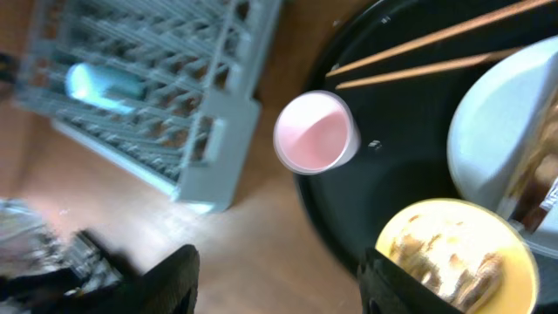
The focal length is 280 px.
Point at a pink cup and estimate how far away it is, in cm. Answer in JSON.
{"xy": [316, 138], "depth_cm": 30.6}
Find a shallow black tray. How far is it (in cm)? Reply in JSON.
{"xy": [394, 175], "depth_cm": 31.1}
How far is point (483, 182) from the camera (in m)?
0.269
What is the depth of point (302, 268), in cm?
35.7
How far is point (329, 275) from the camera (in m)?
0.340
